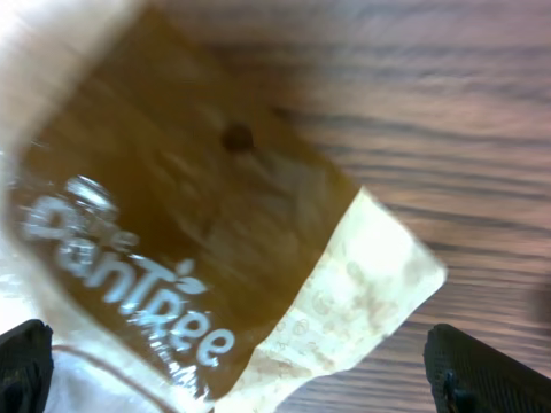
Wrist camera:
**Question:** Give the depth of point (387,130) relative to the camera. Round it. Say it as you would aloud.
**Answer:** Ten centimetres.

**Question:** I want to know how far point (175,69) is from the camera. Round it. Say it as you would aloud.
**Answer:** Nine centimetres.

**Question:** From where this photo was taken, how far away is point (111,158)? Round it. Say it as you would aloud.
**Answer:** Ten centimetres.

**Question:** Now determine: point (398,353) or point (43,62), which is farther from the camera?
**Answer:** Point (398,353).

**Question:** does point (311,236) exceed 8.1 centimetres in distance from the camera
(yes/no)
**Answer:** Yes.

